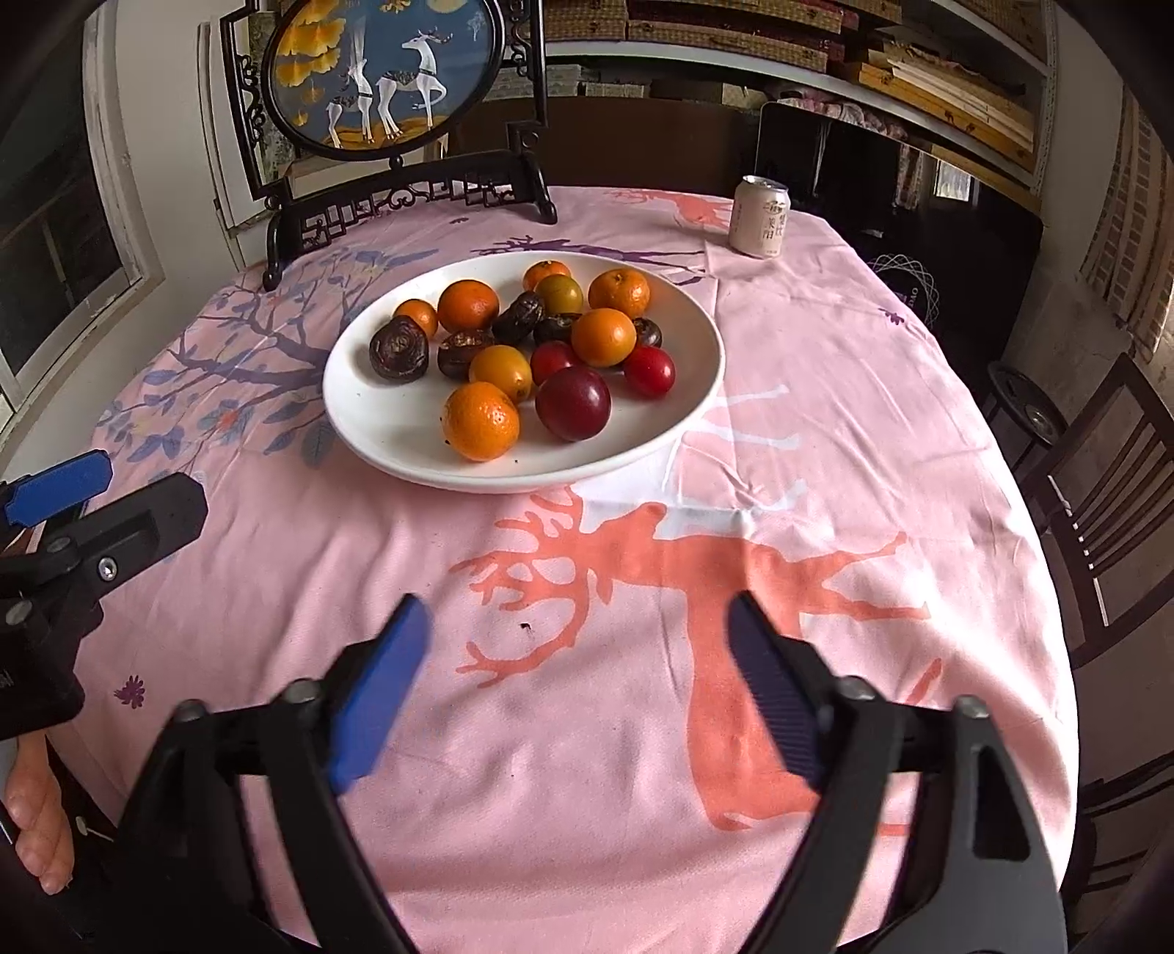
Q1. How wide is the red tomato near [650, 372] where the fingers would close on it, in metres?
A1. about 0.031 m

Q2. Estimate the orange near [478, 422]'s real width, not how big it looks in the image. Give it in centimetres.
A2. about 4.0 cm

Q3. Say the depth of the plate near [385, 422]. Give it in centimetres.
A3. about 25.1 cm

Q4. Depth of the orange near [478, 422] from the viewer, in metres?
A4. about 0.212 m

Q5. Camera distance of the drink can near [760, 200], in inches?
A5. about 15.3 in

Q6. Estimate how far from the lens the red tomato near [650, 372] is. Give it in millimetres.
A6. about 252 mm

